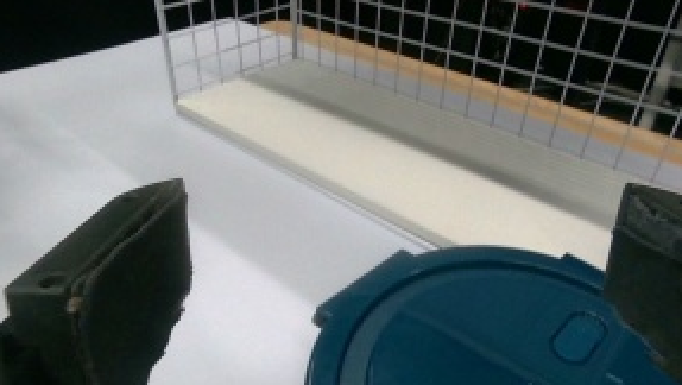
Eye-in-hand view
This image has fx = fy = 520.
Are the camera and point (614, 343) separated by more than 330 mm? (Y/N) N
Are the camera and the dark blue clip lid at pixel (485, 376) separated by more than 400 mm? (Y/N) N
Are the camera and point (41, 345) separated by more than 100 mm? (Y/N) N
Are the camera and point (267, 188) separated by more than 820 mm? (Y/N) N
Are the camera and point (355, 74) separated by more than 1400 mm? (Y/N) N
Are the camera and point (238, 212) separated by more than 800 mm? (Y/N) N
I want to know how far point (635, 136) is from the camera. about 449 mm
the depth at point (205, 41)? about 641 mm
